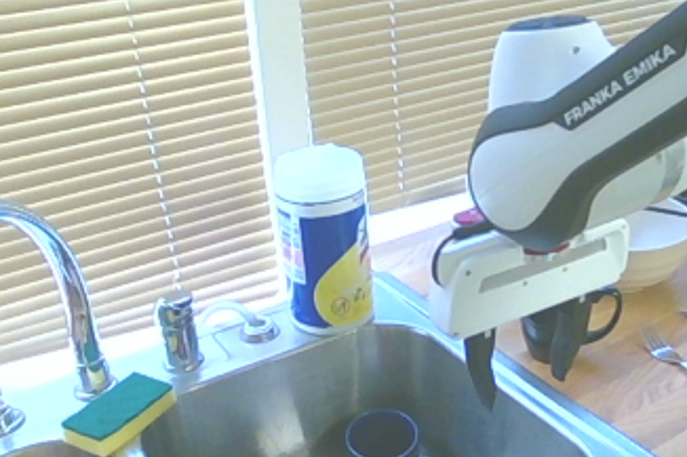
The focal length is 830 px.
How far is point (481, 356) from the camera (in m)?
0.735
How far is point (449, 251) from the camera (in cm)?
68.3
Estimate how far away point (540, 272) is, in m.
0.723
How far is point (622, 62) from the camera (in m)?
0.471
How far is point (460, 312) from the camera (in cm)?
69.3
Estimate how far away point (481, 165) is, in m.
0.558
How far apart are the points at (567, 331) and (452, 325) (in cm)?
14.6
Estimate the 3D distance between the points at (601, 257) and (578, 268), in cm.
2.7
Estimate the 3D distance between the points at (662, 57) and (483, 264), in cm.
27.6
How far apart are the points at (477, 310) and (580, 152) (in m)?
0.235
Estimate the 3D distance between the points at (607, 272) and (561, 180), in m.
0.280
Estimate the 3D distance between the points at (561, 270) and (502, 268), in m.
0.066
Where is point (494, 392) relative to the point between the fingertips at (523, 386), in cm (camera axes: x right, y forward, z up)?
-3.3, -3.4, 0.2
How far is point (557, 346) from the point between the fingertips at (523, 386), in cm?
5.0
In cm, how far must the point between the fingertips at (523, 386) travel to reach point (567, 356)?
5.1
